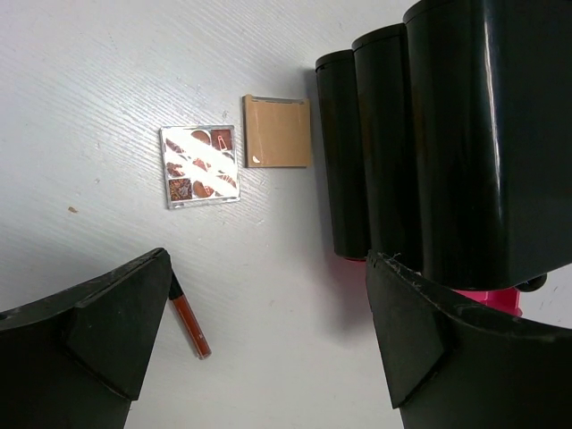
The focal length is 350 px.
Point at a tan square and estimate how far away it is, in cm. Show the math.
Position in the image: (277, 122)
Edge pixels: (277, 99), (277, 166)
Size in pixels = 166 − 99 = 67 px
Physical size ≈ 6.5 cm
Depth = focal length × physical size ÷ size in pixels = 350 × 6.5 ÷ 67 = 34.0 cm
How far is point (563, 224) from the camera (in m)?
0.247
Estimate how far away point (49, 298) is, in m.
0.092
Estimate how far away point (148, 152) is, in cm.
29.9
